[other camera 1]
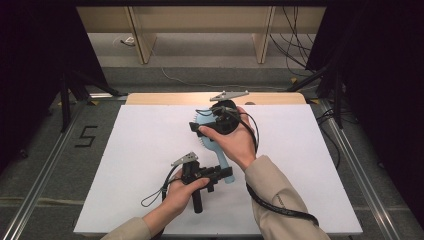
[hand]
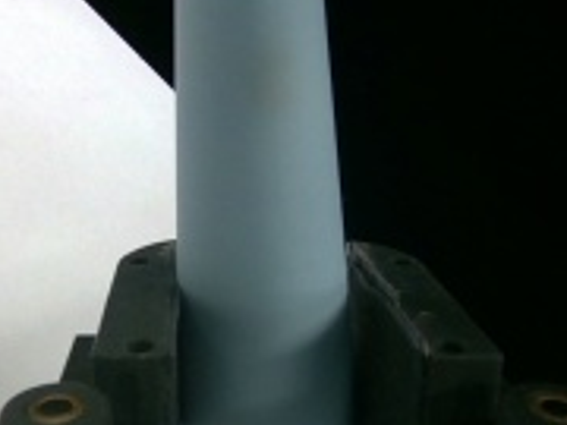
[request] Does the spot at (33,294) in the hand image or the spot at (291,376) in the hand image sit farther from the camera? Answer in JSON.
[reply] {"estimate": "spot at (33,294) in the hand image"}
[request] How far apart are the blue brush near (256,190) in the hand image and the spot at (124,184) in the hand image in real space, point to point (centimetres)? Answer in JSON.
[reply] {"estimate_cm": 25.1}
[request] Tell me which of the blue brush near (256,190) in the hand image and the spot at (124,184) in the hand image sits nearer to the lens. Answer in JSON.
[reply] {"estimate": "blue brush near (256,190) in the hand image"}
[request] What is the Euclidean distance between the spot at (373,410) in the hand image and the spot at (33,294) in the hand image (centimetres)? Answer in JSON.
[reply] {"estimate_cm": 16.2}
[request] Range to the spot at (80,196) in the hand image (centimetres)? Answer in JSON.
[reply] {"estimate_cm": 29.1}
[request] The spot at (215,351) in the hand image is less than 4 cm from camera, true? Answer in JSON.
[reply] {"estimate": false}
